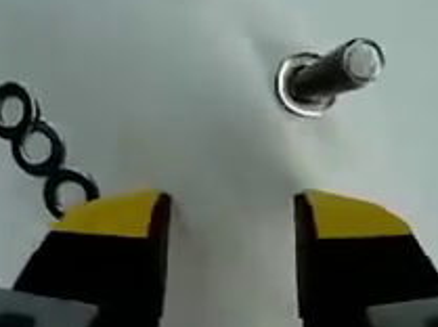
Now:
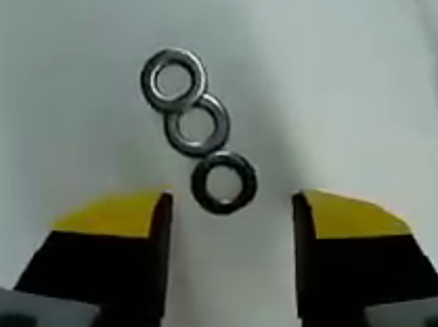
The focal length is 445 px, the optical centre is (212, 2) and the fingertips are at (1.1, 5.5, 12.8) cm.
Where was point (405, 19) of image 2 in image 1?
[210, 10]
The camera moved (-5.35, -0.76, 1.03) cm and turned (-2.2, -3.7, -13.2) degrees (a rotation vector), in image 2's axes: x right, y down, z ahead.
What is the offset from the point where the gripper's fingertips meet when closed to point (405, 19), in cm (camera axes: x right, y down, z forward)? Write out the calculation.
In image 1: (210, 10)
Lens distortion: too large to triangulate
Depth by eye ≈ 13.5 cm
Right of the camera ≈ 6.3 cm
Down from the camera ≈ 0.6 cm
Offset = (right, down, depth) - fingertips = (6.3, 0.6, 13.5) - (1.1, 5.5, 12.8) = (5.2, -4.9, 0.7) cm
Is that point where the fingertips would close? no
